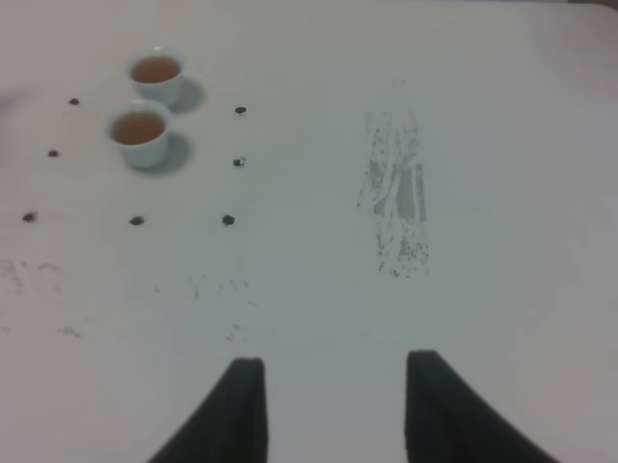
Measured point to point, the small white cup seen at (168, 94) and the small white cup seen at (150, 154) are 8.1 centimeters apart.
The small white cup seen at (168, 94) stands 4.4 centimeters high.
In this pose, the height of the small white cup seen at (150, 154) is 3.2 centimeters.
